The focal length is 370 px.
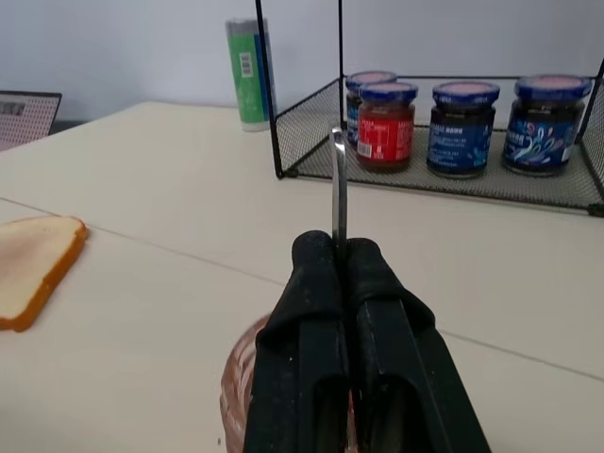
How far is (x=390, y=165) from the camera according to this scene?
0.373 m

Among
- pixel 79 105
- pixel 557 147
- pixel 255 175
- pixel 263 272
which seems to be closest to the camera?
pixel 263 272

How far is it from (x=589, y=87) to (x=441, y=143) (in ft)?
0.403

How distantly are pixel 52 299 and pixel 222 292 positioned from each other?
0.123 m

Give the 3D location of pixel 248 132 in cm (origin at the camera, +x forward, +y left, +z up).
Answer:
(53.7, 7.1, 13.7)

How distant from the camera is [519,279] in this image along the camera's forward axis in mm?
236

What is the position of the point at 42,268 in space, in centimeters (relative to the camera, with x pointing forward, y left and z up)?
(27.3, 19.0, -3.1)

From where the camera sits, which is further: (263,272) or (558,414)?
(263,272)

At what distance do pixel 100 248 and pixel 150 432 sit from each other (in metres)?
0.188

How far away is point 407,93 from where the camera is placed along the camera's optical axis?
0.345 meters

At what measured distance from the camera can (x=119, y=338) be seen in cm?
22.4

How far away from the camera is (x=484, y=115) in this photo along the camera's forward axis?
324mm

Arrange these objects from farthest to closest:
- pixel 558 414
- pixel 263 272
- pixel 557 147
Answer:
pixel 557 147 → pixel 263 272 → pixel 558 414

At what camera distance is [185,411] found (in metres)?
0.179

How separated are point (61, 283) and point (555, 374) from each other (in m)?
0.319

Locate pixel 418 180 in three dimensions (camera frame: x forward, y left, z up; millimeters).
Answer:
(361, -118, 45)

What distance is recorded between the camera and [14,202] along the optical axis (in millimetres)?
406

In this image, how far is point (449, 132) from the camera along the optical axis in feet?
1.101

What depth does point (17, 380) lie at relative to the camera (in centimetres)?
20.4

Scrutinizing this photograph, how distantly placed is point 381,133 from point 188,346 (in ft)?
0.850

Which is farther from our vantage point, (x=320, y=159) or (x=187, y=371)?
(x=320, y=159)

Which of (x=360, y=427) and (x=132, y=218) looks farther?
(x=132, y=218)

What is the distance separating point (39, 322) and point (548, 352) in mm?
306
